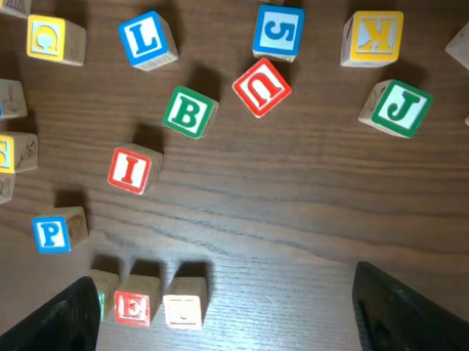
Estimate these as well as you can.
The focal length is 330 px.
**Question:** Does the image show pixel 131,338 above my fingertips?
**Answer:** No.

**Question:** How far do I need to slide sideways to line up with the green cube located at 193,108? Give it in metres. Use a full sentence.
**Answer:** The lateral offset of the green cube located at 193,108 from the gripper fingertips is 0.017 m to the left.

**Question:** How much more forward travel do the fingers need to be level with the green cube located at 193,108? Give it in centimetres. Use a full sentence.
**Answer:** The remaining forward travel before the fingers are even with the green cube located at 193,108 is 16.3 cm.

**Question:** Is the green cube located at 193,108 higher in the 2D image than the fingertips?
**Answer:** Yes.

